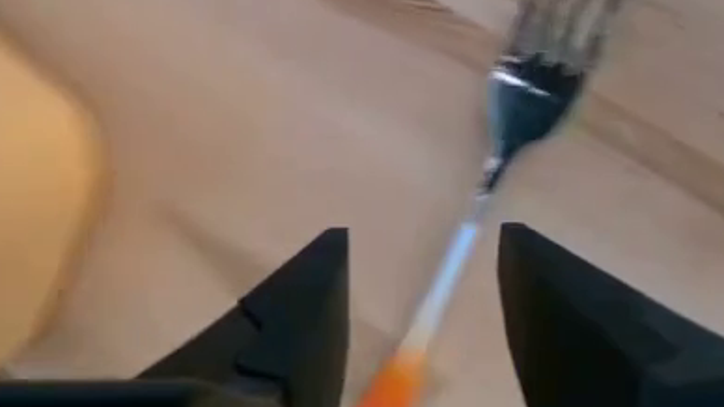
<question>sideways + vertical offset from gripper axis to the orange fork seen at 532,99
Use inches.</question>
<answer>Right by 1.3 inches, then up by 0.5 inches</answer>
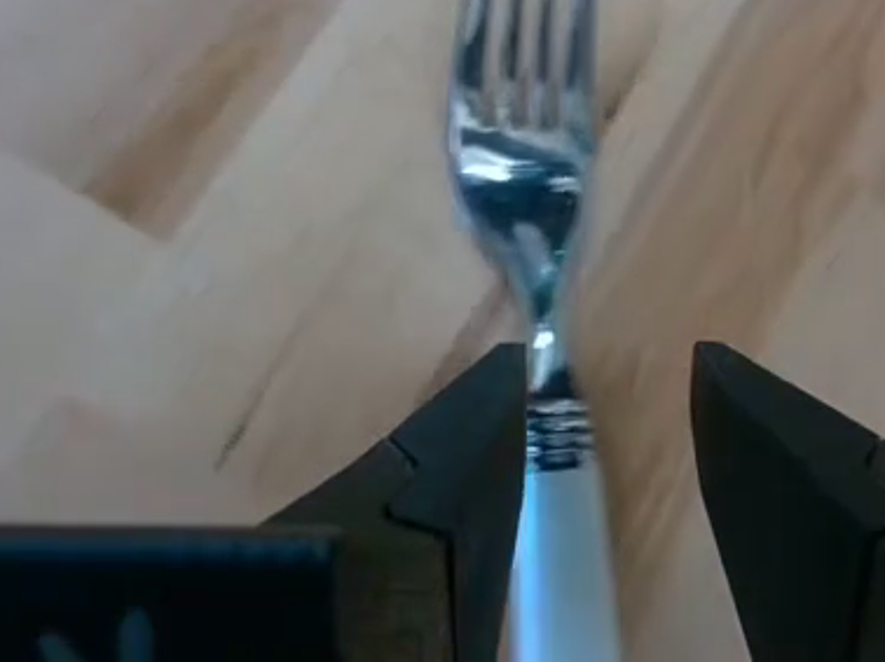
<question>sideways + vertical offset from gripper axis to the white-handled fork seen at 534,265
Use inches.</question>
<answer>Left by 0.5 inches, then up by 0.5 inches</answer>
